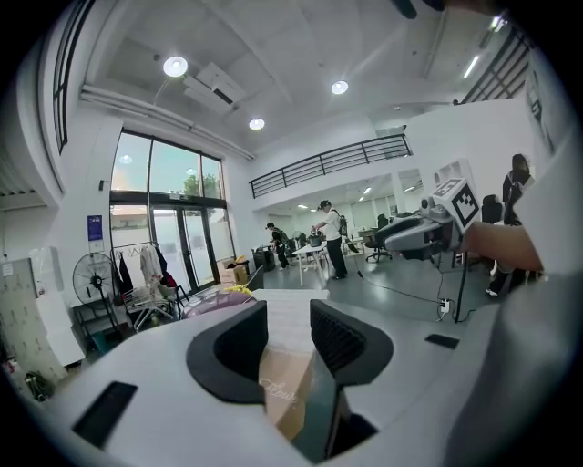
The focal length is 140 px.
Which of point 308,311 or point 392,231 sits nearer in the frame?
point 392,231

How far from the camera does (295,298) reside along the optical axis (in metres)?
0.882

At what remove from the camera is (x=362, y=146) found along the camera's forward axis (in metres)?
3.953

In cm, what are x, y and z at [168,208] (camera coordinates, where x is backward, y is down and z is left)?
(-289.7, -68.8, 309.8)

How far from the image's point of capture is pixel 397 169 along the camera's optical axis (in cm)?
360.2

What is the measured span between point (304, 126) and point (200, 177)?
4.365 m

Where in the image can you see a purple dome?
[209, 298]

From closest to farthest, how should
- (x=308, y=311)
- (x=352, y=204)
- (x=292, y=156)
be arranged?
(x=308, y=311) < (x=292, y=156) < (x=352, y=204)

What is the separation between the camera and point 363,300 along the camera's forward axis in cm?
180.0

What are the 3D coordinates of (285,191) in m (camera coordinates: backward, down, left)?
(-5.166, -1.688, 0.094)

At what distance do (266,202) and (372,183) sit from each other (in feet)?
13.887

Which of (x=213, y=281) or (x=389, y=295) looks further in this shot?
(x=213, y=281)

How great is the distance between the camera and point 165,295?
182.9 cm

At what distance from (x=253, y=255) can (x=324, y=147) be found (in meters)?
4.676

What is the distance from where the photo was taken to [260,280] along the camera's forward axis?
1.717 meters

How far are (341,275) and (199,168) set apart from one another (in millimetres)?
5257

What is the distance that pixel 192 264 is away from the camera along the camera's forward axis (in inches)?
130.69

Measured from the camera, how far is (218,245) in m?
4.267
